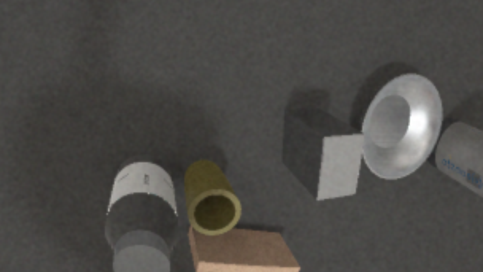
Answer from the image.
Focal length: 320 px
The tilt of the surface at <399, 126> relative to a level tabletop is 1°.
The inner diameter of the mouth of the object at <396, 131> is 9.5 cm.
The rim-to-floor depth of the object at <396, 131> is 2.2 cm.
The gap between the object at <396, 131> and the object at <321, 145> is 2.8 cm.
